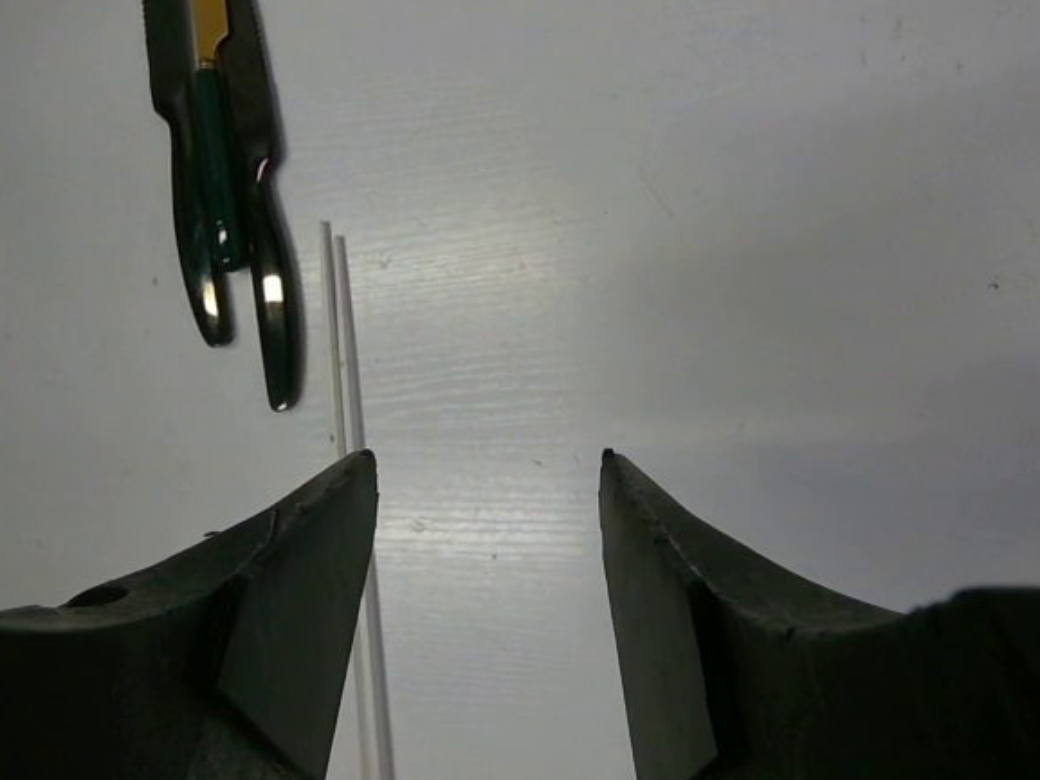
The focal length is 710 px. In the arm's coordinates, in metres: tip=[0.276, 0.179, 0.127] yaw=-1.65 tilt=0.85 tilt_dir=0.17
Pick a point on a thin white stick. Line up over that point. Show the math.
Thin white stick: pixel (381, 761)
Where the gripper would land: (586, 414)
Gap right in the picture: about -0.086 m
Gap up in the picture: about -0.147 m
Picture right, in the arm's axes = (cos(yaw), sin(yaw)) = (cos(-1.65), sin(-1.65)) = (-0.079, -0.997)
Picture up, in the arm's axes = (-sin(yaw), cos(yaw)) = (0.997, -0.079)
Move = gap right * picture right + gap up * picture up = -0.086 * (-0.079, -0.997) + (-0.147) * (0.997, -0.079) = (-0.140, 0.097) m
Goal = tip + move = (0.276, 0.179) + (-0.140, 0.097) = (0.136, 0.276) m
Distance to move = sqrt((-0.140)^2 + 0.097^2) = 0.170 m
Lined up before moving (within 0.02 m)? 0.170 >= 0.02, so no
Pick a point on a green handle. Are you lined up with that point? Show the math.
Green handle: pixel (213, 134)
Where the gripper would land: (586, 414)
Gap right in the picture: about -0.148 m
Gap up in the picture: about 0.111 m
Picture right, in the arm's axes = (cos(yaw), sin(yaw)) = (cos(-1.65), sin(-1.65)) = (-0.079, -0.997)
Picture up, in the arm's axes = (-sin(yaw), cos(yaw)) = (0.997, -0.079)
Move = gap right * picture right + gap up * picture up = -0.148 * (-0.079, -0.997) + 0.111 * (0.997, -0.079) = (0.122, 0.139) m
Goal = tip + move = (0.276, 0.179) + (0.122, 0.139) = (0.398, 0.318) m
Distance to move = sqrt(0.122^2 + 0.139^2) = 0.185 m
Lined up (within 0.02 m)? 0.185 >= 0.02, so no
